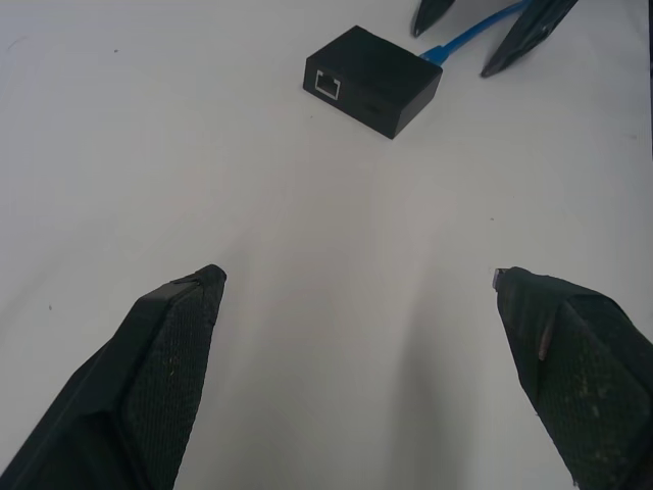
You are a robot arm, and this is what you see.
- Please report the distance between the lens and the spot at pixel (284, 219).
- Approximately 6.2 inches.
- 13 inches — is the spot at pixel (386, 325) closer than that to the camera? Return a boolean.
- True
- How much distance separates the camera from the spot at pixel (357, 163)?
- Approximately 7.1 inches.
- Which is farther from the spot the photo was taken from, the spot at pixel (564, 352) or the spot at pixel (381, 108)?
- The spot at pixel (381, 108).
- So how far away from us is the spot at pixel (132, 452) in this picture?
- Approximately 2.3 inches.
